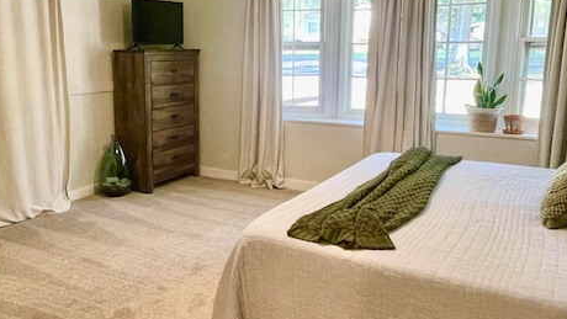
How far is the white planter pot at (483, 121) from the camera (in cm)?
372.3
